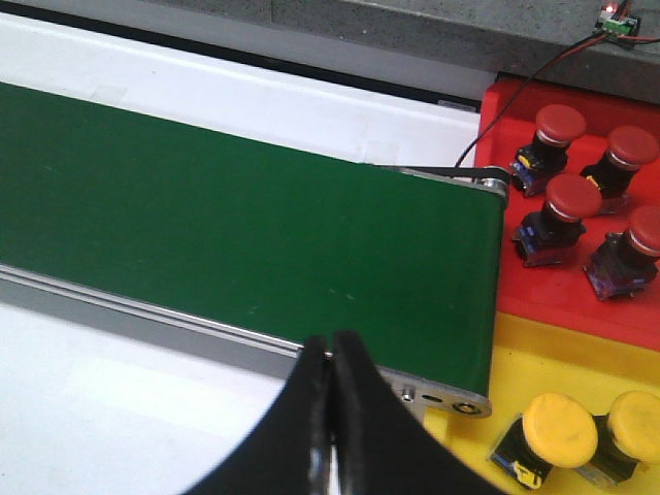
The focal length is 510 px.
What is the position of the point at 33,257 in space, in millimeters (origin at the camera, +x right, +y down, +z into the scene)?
(-184, 14, 323)

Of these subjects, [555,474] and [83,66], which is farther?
[83,66]

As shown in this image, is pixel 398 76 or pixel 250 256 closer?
pixel 250 256

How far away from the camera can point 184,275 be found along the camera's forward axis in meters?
0.320

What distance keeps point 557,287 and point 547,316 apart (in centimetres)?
5.7

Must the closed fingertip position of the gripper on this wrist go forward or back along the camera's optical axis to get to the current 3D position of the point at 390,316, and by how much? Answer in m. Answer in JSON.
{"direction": "forward", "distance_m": 0.194}

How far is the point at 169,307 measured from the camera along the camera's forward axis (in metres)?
0.307

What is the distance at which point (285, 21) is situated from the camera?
48.0 centimetres

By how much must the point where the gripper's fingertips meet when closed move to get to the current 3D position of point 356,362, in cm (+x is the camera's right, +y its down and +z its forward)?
(0.3, -0.8, -2.1)

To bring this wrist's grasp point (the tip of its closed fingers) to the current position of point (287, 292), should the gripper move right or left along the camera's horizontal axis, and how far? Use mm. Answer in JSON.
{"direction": "left", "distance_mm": 28}

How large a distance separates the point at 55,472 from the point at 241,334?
148 mm

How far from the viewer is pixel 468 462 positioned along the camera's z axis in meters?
0.329

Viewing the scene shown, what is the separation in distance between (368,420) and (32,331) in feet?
1.203

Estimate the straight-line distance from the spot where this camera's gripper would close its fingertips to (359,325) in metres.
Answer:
0.191

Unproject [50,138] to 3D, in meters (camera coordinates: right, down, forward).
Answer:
(-0.206, -0.072, 0.381)

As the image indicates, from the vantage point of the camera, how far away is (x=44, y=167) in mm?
366

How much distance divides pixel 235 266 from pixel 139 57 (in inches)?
13.09

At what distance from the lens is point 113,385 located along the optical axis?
349mm

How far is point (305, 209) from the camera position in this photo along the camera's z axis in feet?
1.159

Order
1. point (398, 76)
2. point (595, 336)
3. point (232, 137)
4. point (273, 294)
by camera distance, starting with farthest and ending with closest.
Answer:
point (398, 76)
point (232, 137)
point (595, 336)
point (273, 294)

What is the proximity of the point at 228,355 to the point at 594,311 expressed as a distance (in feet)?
0.907

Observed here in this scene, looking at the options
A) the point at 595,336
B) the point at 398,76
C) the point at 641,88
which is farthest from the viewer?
the point at 398,76

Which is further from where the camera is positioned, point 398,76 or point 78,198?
point 398,76

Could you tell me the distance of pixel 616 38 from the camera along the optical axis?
0.426 m

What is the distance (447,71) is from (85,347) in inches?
15.68

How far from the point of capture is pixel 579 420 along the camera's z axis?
268mm

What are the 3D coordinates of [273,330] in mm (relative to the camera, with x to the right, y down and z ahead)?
(-31, 56, 302)
